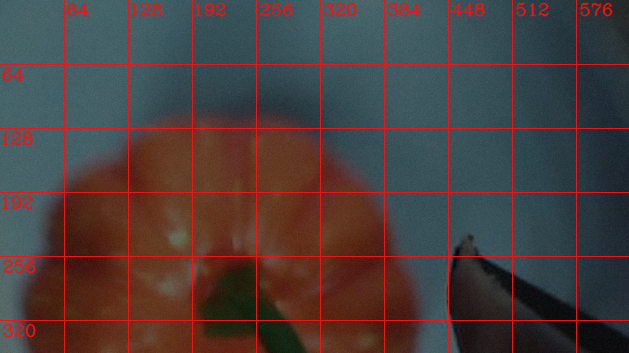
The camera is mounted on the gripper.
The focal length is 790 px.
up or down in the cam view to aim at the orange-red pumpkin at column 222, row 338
Down.
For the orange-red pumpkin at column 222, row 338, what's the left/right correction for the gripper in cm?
Right 0.4 cm.
